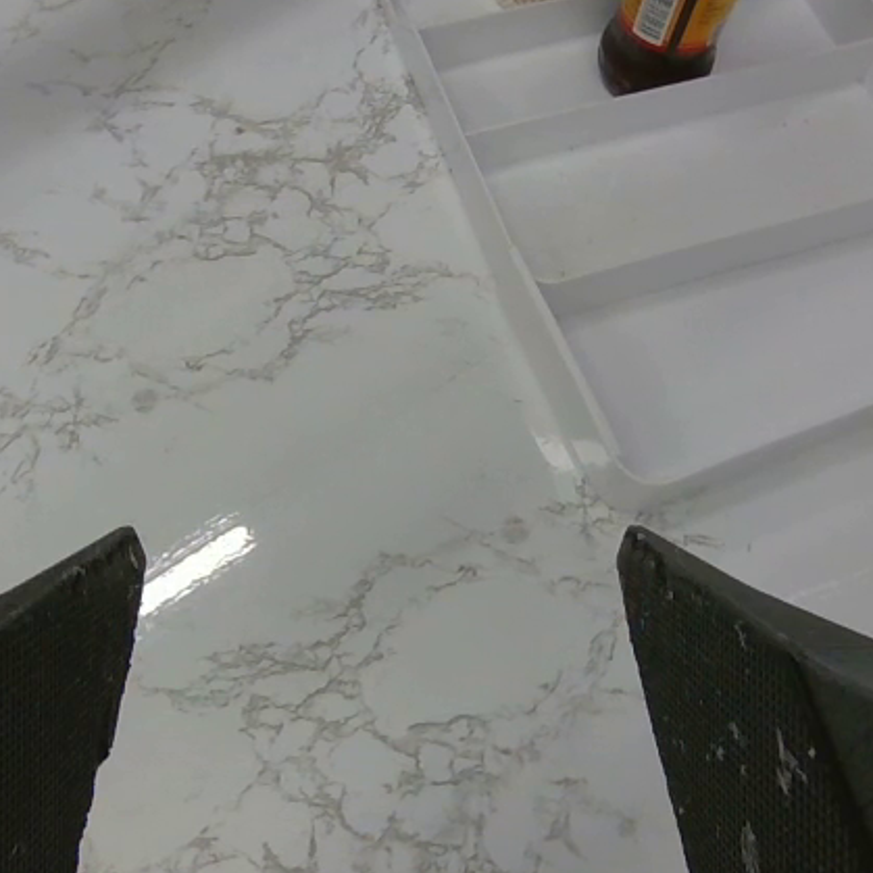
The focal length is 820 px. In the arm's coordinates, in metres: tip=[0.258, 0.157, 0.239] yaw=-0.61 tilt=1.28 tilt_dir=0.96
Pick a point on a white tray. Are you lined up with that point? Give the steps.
White tray: at (767, 248)
Going straight down, the gripper lands at: (371, 694)
Error right in the picture ≈ 0.208 m
Error up in the picture ≈ 0.222 m
Picture right, in the arm's axes = (cos(yaw), sin(yaw)) = (cos(-0.61), sin(-0.61)) = (0.820, -0.573)
Picture up, in the arm's axes = (-sin(yaw), cos(yaw)) = (0.573, 0.820)
Move = error right × picture right + error up × picture up = 0.208 × (0.820, -0.573) + 0.222 × (0.573, 0.820) = (0.298, 0.063) m
Goal = tip + move = (0.258, 0.157) + (0.298, 0.063) = (0.556, 0.220) m
Length of the move = √(0.298² + 0.063²) = 0.305 m
Lined up (within 0.02 m)? 0.305 ≥ 0.02, so no
